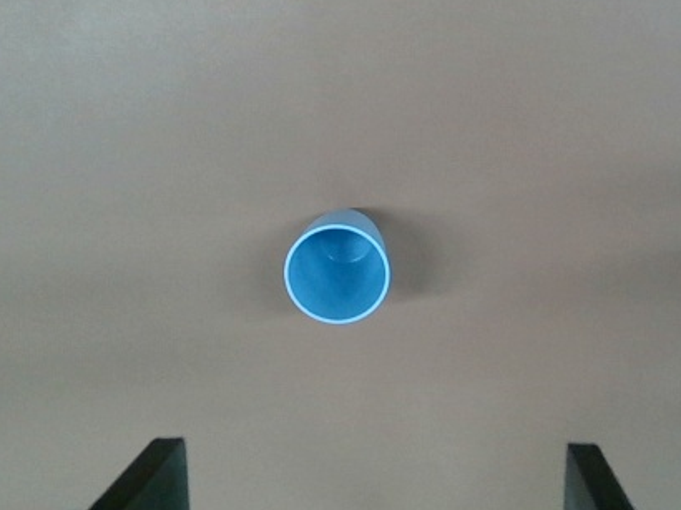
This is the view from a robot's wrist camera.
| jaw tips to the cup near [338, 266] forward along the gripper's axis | 0.41 meters |
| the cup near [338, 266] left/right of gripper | left |
